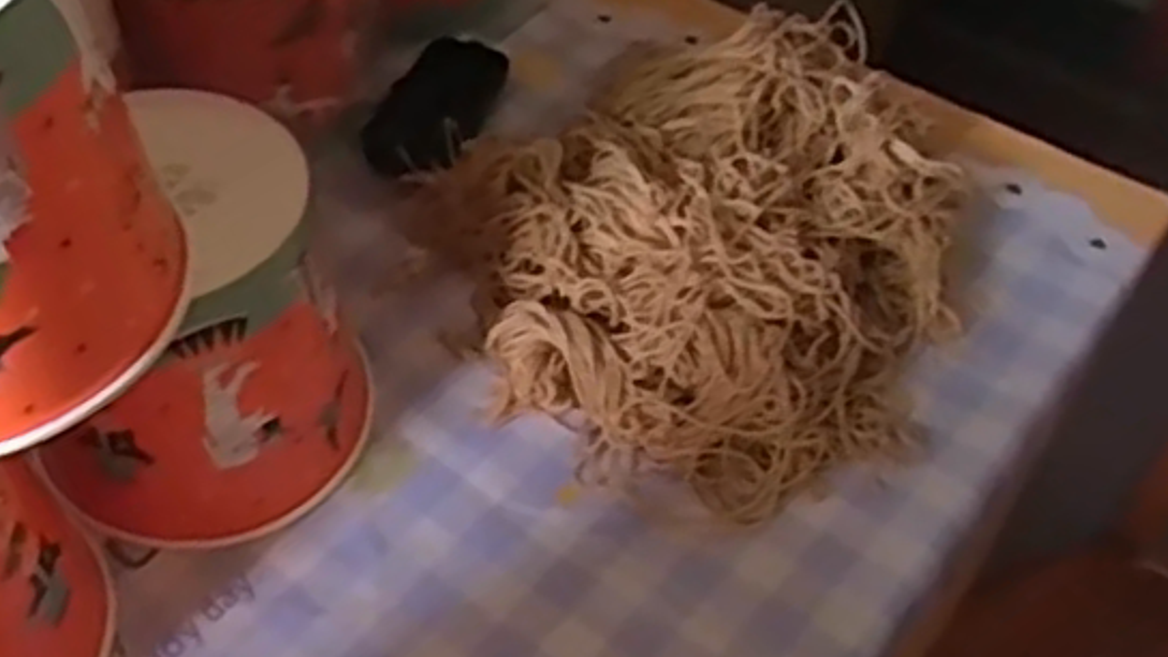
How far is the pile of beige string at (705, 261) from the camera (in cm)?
62.9
